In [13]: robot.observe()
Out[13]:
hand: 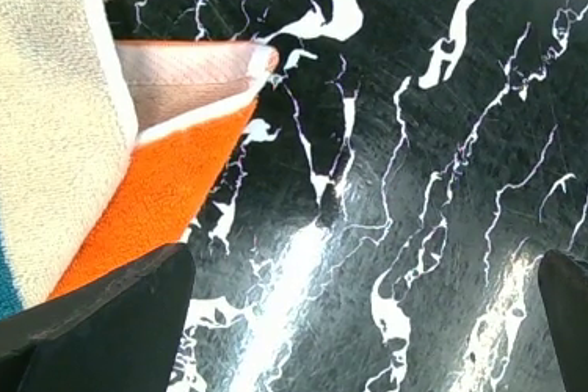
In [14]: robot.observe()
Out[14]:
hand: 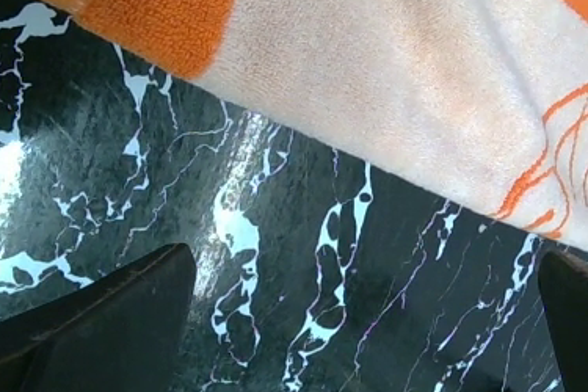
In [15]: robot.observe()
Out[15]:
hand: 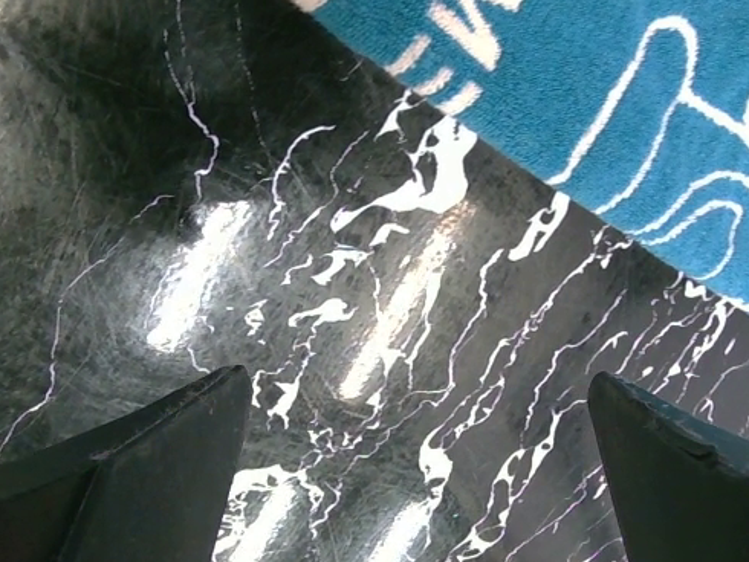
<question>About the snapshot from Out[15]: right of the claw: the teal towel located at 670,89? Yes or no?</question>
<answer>Yes.</answer>
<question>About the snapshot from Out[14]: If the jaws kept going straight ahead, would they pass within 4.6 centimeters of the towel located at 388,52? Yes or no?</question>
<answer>Yes.</answer>
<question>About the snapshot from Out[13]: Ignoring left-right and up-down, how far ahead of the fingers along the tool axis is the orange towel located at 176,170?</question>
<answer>Roughly 6.6 centimeters.</answer>
